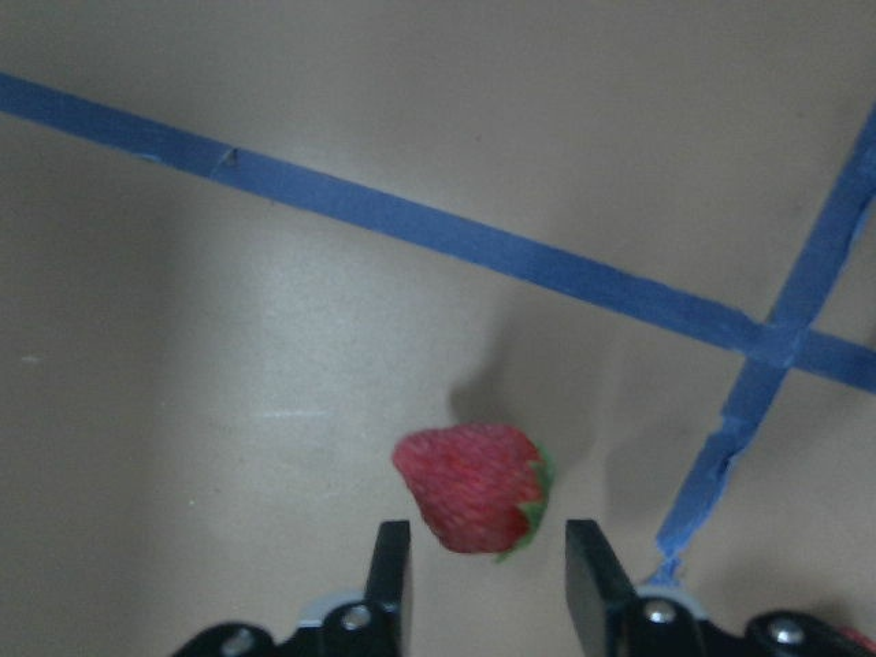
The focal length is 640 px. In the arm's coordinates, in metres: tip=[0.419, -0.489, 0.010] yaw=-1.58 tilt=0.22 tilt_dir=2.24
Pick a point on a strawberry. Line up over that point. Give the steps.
Strawberry: pixel (474, 487)
Going straight down, the gripper lands at: (493, 530)
Error right in the picture ≈ -0.002 m
Error up in the picture ≈ 0.026 m
Picture right, in the arm's axes = (cos(yaw), sin(yaw)) = (cos(-1.58), sin(-1.58)) = (-0.009, -1.000)
Picture up, in the arm's axes = (-sin(yaw), cos(yaw)) = (1.000, -0.009)
Move = error right × picture right + error up × picture up = -0.002 × (-0.009, -1.000) + 0.026 × (1.000, -0.009) = (0.026, 0.002) m
New position = tip + move = (0.419, -0.489) + (0.026, 0.002) = (0.445, -0.487) m
Length of the move = √(0.026² + 0.002²) = 0.026 m
Already lined up (within 0.02 m)? 0.026 ≥ 0.02, so no
